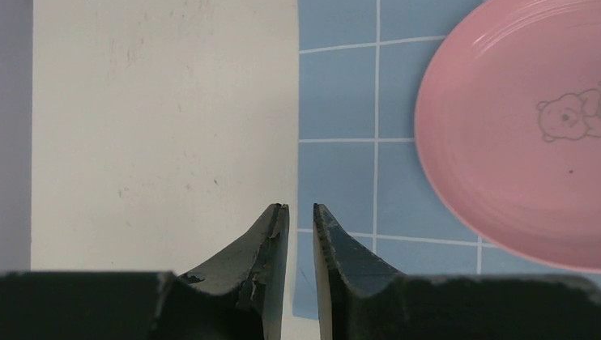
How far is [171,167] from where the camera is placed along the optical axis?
0.386 m

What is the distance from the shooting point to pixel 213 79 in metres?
0.365

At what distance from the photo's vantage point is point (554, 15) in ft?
0.806

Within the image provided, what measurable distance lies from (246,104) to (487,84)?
213 millimetres

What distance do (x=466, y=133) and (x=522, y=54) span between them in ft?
0.218

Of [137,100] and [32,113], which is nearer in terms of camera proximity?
[137,100]

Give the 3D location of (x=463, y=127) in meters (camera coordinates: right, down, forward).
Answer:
(0.125, -0.033, 0.267)

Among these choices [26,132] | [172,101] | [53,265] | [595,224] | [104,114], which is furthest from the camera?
[26,132]

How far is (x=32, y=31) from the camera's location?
514 millimetres

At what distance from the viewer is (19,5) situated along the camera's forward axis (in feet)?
1.631

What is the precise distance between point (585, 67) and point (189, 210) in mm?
363

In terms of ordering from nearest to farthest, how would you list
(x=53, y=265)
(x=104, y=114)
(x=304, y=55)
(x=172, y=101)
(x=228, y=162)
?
(x=304, y=55)
(x=228, y=162)
(x=172, y=101)
(x=104, y=114)
(x=53, y=265)

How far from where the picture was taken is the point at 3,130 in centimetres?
48.8

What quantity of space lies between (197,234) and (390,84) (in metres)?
0.245

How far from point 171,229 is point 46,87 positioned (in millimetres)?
275

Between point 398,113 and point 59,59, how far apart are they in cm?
43.9

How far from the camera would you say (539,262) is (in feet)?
0.800

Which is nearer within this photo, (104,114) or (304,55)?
(304,55)

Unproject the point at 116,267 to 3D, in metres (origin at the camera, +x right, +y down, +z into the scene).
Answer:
(-0.220, 0.116, 0.418)

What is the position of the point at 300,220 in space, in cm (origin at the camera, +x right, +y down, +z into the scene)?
(0.0, 4.7, 32.8)

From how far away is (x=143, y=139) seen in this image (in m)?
0.401

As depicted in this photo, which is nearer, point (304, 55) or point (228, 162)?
point (304, 55)

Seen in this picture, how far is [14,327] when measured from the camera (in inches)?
1.22
